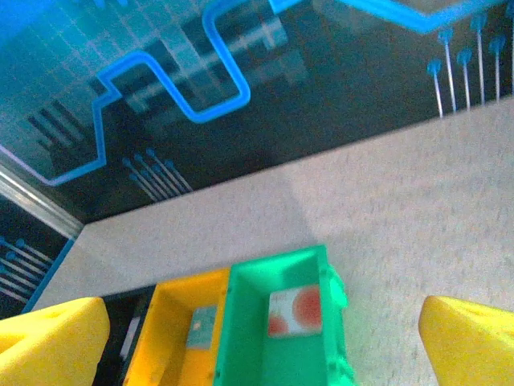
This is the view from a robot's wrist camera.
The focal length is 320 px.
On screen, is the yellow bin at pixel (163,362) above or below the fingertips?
below
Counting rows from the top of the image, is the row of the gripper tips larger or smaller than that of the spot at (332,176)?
larger
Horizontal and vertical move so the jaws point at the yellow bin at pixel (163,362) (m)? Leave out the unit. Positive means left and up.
(+0.120, -0.285)
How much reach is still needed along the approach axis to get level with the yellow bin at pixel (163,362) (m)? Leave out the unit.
0.189
